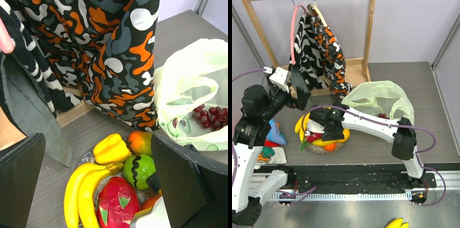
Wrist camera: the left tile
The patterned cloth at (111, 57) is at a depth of 33 cm.
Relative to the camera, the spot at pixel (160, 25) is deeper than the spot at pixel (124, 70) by 50 cm.
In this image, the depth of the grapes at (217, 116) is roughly 55 cm.
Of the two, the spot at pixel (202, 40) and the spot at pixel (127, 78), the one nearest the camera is the spot at pixel (127, 78).
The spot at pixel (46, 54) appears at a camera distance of 55 cm.
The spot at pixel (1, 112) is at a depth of 58 cm.
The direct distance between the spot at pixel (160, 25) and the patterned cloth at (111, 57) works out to 62 cm.
